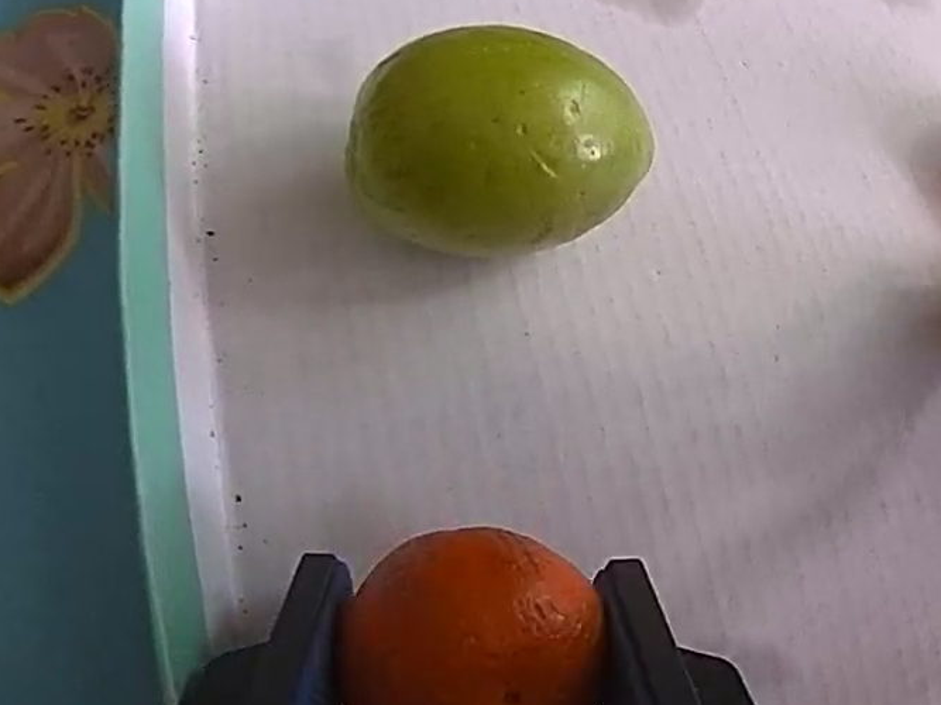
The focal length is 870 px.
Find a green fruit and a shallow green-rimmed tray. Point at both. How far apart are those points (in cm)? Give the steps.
Green fruit: pixel (500, 158), depth ≈ 12.6 cm
Shallow green-rimmed tray: pixel (151, 151), depth ≈ 13.4 cm
Gap in the image plane ≈ 5.7 cm
Depth gap = 13.4 − 12.6 = 0.8 cm
Total distance = √(gap in the image plane² + depth gap²) = √(5.7² + 0.8²) = 5.8 cm
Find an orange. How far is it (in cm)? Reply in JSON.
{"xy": [471, 659], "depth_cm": 9.5}
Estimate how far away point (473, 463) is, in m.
0.140
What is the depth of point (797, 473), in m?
0.146
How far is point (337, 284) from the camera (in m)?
0.150
